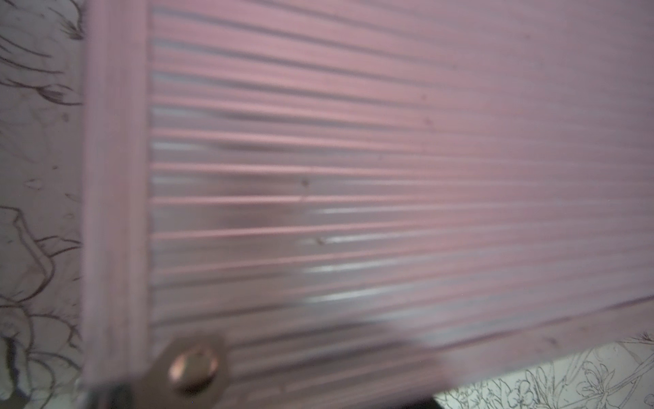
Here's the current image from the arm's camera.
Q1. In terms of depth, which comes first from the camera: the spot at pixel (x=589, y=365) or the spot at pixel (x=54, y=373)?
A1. the spot at pixel (x=54, y=373)

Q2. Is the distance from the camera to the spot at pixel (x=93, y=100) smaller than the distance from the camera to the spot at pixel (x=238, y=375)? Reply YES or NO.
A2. NO

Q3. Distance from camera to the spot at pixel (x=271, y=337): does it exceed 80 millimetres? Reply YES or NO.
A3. YES

